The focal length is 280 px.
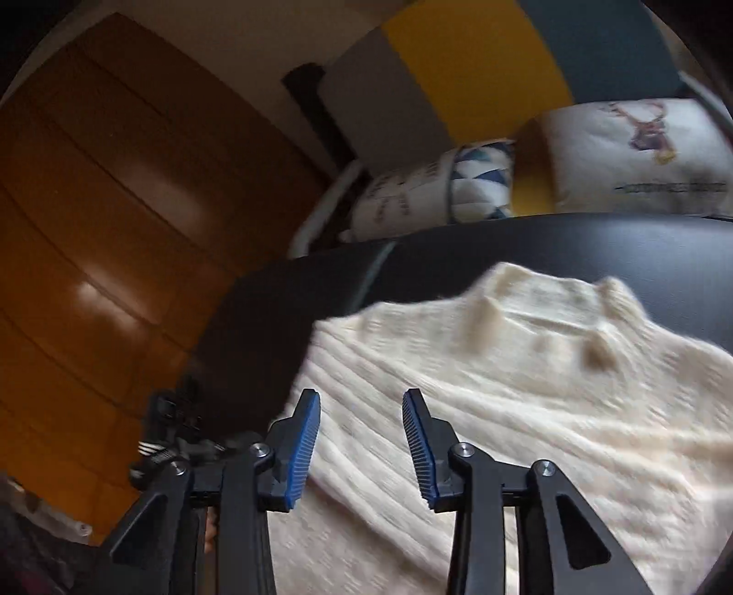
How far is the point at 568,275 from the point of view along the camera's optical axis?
0.134 m

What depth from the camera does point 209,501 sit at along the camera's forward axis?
2.44 inches

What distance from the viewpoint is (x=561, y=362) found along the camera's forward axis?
0.118 meters

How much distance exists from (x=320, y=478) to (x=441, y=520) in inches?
2.98

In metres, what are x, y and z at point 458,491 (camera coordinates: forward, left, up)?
(0.064, -0.027, -0.048)

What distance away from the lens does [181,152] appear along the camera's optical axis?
868mm

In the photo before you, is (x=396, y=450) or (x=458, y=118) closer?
(x=396, y=450)

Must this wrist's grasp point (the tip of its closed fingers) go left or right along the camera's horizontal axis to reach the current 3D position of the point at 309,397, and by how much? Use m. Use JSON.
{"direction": "left", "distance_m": 0.022}

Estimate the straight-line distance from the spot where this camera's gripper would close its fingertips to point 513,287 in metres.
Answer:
0.111

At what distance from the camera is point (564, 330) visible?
126mm

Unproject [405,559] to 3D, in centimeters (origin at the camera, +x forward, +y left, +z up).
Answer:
(10.3, -2.3, -12.2)

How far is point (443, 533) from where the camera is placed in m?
0.105

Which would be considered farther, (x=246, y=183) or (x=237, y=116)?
(x=237, y=116)

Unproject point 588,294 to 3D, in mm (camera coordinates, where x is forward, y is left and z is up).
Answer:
(122, -131, 14)

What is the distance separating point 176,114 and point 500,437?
56.70 inches

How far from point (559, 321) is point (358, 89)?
2.594 ft

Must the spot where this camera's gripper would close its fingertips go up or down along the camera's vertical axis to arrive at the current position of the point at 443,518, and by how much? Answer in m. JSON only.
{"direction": "down", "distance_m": 0.064}

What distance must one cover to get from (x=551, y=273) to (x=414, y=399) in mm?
116

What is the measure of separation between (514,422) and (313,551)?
0.142m

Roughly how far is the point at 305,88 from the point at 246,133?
62.5cm

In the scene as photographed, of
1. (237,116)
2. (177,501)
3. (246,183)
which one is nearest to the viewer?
(177,501)

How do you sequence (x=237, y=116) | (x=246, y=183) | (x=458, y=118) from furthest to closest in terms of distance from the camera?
(x=237, y=116), (x=246, y=183), (x=458, y=118)

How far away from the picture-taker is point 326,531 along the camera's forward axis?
0.442 ft

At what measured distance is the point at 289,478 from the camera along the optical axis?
7.0 cm

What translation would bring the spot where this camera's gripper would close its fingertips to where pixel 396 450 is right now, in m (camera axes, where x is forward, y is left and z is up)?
(0.016, -0.020, -0.038)

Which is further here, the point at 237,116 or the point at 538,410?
the point at 237,116

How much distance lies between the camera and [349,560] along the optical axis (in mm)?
117
